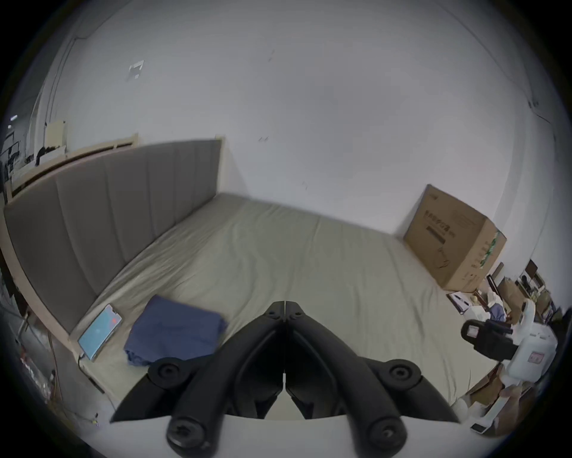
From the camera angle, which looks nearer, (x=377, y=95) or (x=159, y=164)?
(x=159, y=164)

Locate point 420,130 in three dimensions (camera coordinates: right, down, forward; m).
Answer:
(0.942, -0.697, 0.800)

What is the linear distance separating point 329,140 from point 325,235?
583mm

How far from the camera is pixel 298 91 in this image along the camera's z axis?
80.0cm

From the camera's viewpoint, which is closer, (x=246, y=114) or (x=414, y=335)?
(x=414, y=335)

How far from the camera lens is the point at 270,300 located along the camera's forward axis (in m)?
0.467

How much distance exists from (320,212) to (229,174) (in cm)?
67.9

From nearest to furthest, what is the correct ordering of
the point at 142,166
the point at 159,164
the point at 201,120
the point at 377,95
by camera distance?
the point at 142,166 → the point at 159,164 → the point at 377,95 → the point at 201,120

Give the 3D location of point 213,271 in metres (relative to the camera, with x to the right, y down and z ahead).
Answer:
(-0.236, 0.134, 0.506)

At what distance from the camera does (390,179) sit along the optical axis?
3.307 feet

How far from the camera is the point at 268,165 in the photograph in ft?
3.401

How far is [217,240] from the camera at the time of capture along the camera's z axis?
2.140 feet

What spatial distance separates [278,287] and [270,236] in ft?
0.977

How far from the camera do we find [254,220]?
0.870m

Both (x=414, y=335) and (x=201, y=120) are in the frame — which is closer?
(x=414, y=335)

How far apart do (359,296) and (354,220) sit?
73.3 cm

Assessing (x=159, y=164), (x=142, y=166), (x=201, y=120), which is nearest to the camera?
(x=142, y=166)

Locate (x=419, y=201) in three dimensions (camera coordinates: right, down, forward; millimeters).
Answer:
(1048, -224, 1053)

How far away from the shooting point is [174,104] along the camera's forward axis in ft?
2.695

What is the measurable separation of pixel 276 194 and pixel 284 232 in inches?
15.37

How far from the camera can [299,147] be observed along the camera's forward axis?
0.970m

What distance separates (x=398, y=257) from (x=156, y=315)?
1168mm

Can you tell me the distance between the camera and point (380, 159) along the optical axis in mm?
954
